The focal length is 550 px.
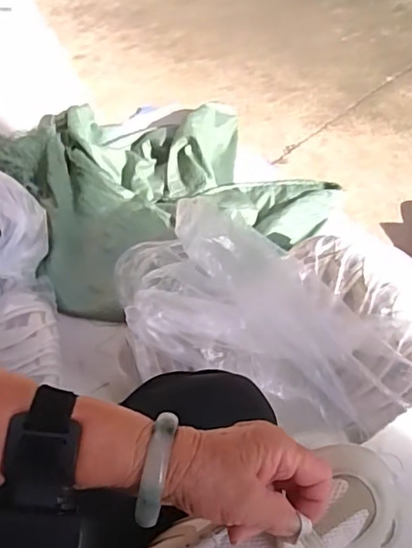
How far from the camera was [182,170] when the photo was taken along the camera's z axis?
1.251 meters

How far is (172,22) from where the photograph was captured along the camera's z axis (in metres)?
1.804

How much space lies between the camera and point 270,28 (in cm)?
177.4

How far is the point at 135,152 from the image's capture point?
1329 millimetres

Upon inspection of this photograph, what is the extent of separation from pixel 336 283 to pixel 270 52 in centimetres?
98.9

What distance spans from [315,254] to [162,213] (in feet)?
1.226

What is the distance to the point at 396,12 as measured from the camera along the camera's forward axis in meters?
1.860

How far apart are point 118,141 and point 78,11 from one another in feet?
2.442

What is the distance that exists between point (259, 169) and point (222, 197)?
6.46 inches

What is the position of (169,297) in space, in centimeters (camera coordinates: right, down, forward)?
(-5.2, 3.8, 79.0)

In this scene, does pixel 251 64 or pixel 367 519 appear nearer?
pixel 367 519

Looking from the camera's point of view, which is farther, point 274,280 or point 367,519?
point 274,280

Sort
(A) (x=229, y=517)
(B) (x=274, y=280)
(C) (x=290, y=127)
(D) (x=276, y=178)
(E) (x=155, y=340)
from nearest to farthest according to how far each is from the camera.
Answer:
(A) (x=229, y=517)
(E) (x=155, y=340)
(B) (x=274, y=280)
(D) (x=276, y=178)
(C) (x=290, y=127)

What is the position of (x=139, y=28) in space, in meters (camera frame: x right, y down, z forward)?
(-0.193, -0.705, 1.763)

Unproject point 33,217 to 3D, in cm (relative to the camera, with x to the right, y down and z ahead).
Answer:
(-30.4, -9.2, 101.2)

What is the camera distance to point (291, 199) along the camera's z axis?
1193 mm

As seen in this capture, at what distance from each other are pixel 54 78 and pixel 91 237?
666 millimetres

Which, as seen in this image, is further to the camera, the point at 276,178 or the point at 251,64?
the point at 251,64

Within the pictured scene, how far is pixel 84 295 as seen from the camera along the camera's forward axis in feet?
3.443

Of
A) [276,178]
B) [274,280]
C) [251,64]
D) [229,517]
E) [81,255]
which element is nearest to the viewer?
[229,517]

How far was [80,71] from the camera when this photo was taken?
1.625 m

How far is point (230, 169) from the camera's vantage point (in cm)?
133.5

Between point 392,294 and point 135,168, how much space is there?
2.200ft
